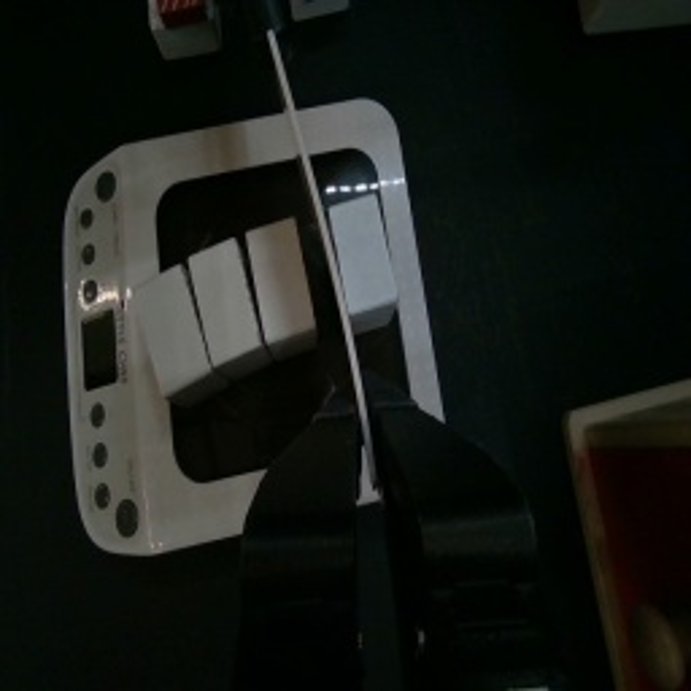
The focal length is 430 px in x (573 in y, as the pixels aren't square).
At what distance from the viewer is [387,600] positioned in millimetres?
210

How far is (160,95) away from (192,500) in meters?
0.181

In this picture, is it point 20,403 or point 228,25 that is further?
point 228,25

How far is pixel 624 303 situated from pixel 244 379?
220 mm

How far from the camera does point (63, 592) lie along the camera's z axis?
205 mm

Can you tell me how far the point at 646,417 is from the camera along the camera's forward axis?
20.9 centimetres

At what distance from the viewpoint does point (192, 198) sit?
0.741 feet

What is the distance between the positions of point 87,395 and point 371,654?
0.556 feet

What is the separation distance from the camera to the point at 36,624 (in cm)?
20.2

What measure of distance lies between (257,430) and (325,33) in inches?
7.55

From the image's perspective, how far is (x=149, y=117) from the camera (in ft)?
0.825

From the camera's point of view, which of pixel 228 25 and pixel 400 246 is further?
pixel 228 25

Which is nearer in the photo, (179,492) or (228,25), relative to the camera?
(179,492)

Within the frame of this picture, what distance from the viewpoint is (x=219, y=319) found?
0.580ft

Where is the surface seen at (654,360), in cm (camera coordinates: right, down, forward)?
(17.7, 0.7, 24.2)

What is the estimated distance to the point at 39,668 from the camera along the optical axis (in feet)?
0.653

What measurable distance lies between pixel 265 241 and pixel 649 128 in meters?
0.255

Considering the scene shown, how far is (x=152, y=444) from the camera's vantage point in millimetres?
202

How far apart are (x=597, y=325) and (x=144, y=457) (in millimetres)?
251

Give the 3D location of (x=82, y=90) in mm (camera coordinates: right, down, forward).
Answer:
(-160, -114, 253)

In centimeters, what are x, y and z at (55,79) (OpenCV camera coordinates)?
(-17.6, -11.9, 25.3)
